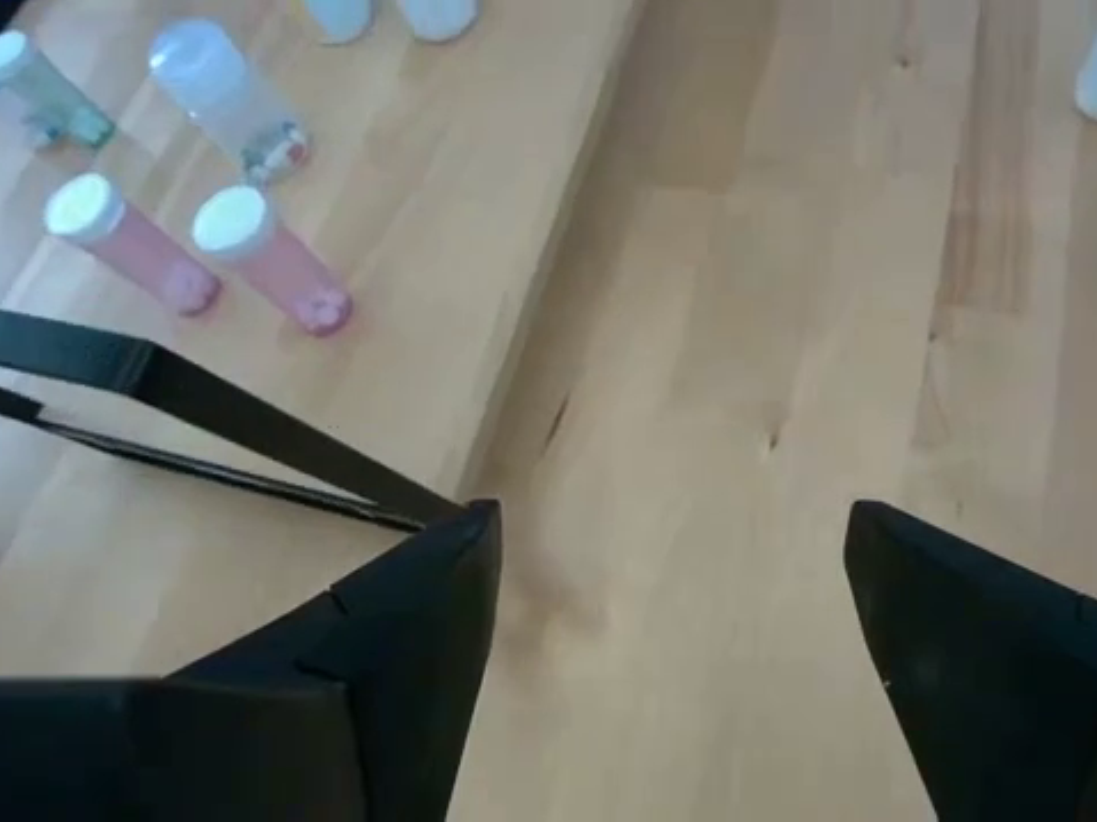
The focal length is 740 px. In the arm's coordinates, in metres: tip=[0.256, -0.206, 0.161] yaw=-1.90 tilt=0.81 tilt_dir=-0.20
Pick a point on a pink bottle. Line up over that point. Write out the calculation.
Pink bottle: at (90, 216)
Where the gripper would land: (701, 680)
Error right in the picture ≈ -0.204 m
Error up in the picture ≈ 0.146 m
Picture right, in the arm's axes = (cos(yaw), sin(yaw)) = (cos(-1.90), sin(-1.90)) = (-0.323, -0.946)
Picture up, in the arm's axes = (-sin(yaw), cos(yaw)) = (0.946, -0.323)
Move = error right × picture right + error up × picture up = -0.204 × (-0.323, -0.946) + 0.146 × (0.946, -0.323) = (0.204, 0.146) m
New position = tip + move = (0.256, -0.206) + (0.204, 0.146) = (0.460, -0.060) m
Length of the move = √(0.204² + 0.146²) = 0.251 m
Already lined up (within 0.02 m)? 0.251 ≥ 0.02, so no
